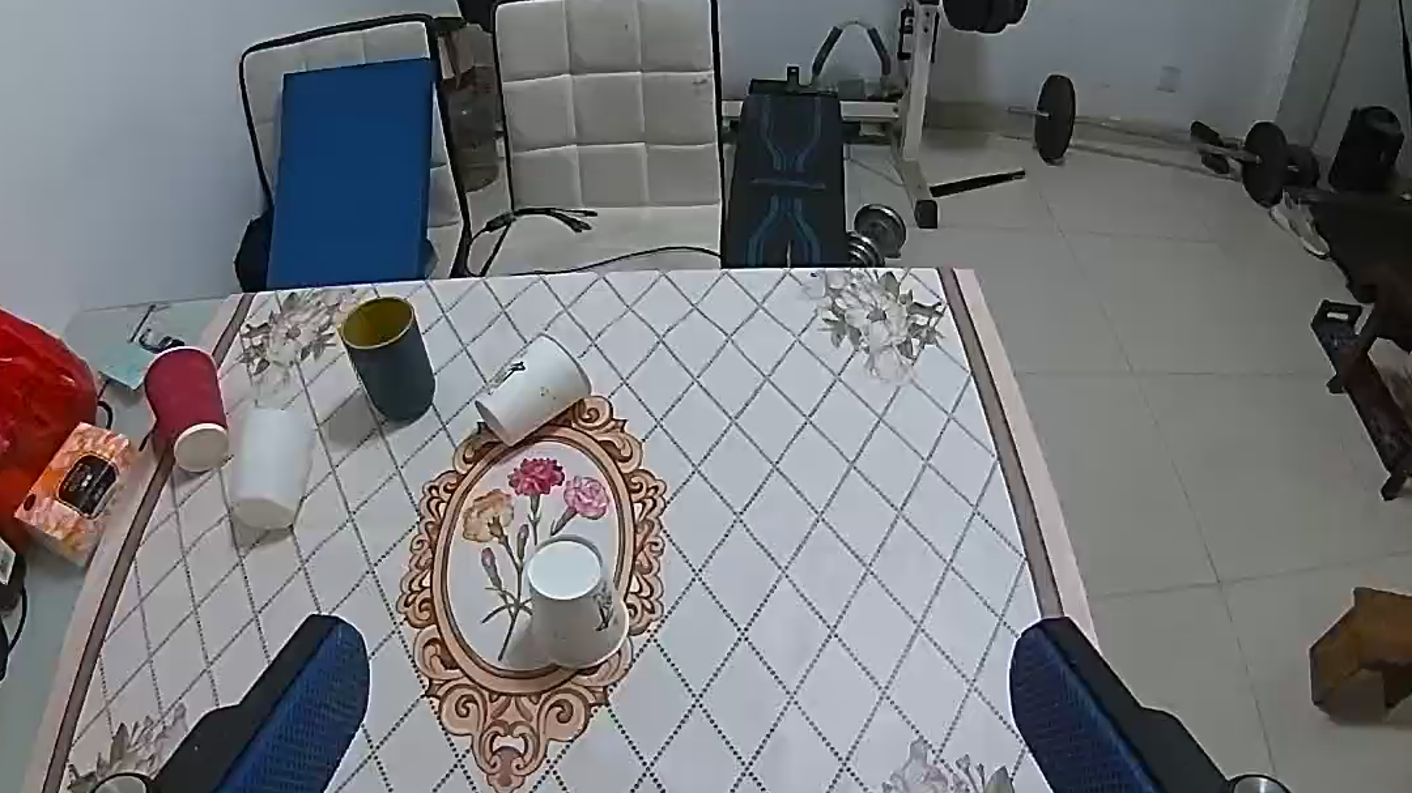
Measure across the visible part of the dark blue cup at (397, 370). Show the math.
Actual span ≈ 12.5 cm
Endpoints: (366, 299), (418, 419)
Apparent span = sqrt((418 - 366)^2 + (419 - 299)^2) = 131 px
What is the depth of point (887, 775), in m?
0.496
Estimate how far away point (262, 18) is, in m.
1.320
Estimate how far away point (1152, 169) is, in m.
2.510
